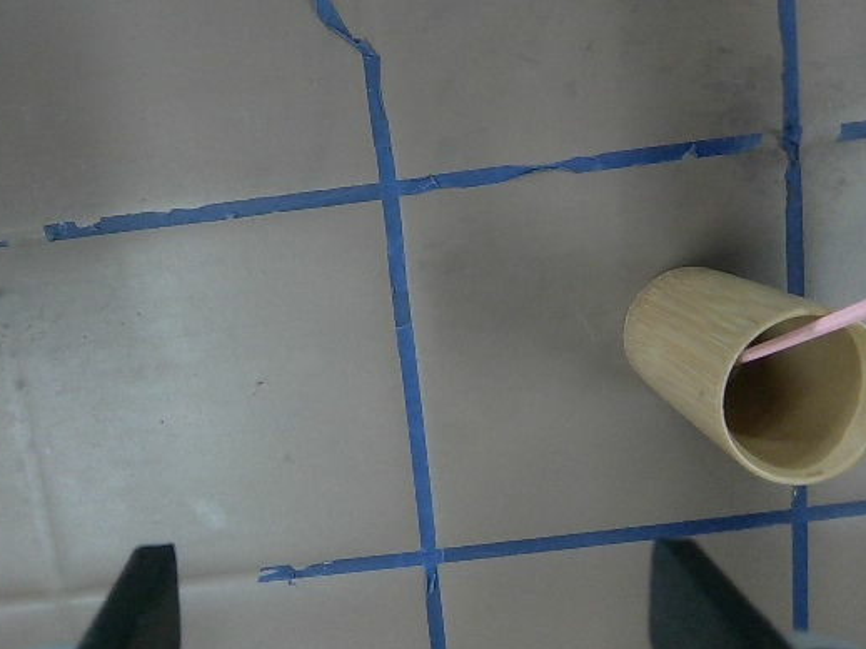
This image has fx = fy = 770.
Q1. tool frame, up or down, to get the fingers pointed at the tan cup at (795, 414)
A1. Down.

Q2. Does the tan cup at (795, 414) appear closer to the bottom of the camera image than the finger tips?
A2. No.

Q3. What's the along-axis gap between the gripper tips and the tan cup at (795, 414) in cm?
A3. 23.5 centimeters.

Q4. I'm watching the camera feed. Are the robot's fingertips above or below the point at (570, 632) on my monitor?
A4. Above.

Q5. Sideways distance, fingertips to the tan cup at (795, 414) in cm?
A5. Right by 21.6 centimeters.

